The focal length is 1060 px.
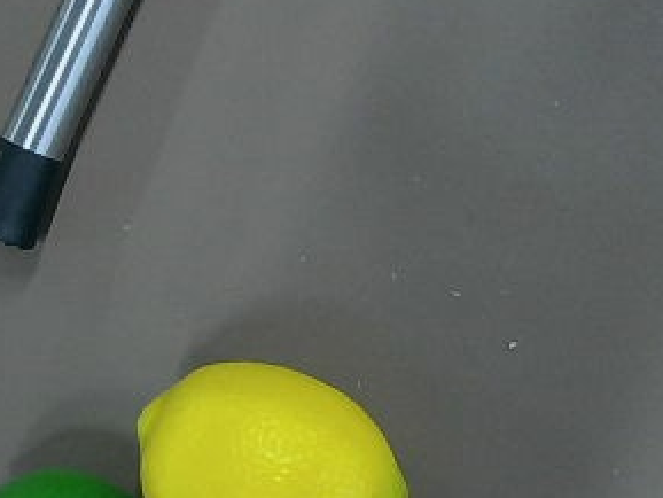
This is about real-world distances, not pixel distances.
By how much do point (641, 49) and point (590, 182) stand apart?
0.156 ft

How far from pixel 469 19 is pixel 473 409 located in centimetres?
13.5

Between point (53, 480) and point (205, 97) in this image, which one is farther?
point (205, 97)

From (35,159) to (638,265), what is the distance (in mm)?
214

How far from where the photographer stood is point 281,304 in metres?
0.38

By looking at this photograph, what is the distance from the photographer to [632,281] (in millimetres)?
360

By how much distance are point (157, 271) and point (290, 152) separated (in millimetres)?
67

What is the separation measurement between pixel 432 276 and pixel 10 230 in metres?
0.15

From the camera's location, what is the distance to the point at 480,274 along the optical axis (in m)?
0.37

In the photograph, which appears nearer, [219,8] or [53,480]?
[53,480]

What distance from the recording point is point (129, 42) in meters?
0.40

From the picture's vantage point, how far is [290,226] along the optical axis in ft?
1.26

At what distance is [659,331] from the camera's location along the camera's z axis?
0.36 m

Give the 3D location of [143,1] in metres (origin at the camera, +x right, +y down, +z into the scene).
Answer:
(-0.072, -0.095, 0.397)

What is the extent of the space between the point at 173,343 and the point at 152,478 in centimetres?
6.7

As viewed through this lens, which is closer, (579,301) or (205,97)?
(579,301)

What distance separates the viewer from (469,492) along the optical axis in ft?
1.21

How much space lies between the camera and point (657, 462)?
1.172 feet

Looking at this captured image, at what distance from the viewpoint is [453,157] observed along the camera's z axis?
373 mm

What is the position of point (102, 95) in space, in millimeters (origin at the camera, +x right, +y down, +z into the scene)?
(-88, -59, 399)

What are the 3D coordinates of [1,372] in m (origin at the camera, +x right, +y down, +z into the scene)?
(-0.127, 0.048, 0.404)
